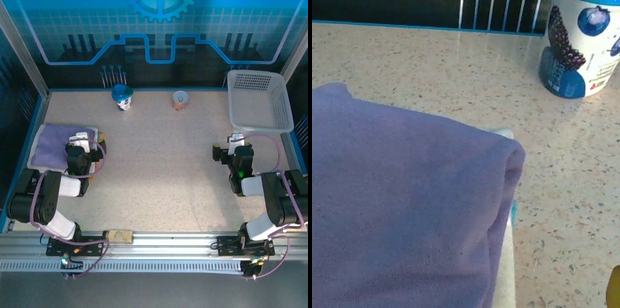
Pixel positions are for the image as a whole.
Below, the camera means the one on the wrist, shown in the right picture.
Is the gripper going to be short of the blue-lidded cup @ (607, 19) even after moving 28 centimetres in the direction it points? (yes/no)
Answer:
no
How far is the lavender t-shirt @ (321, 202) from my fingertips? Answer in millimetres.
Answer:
Distance is 39 millimetres.
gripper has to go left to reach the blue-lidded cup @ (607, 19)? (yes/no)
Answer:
no
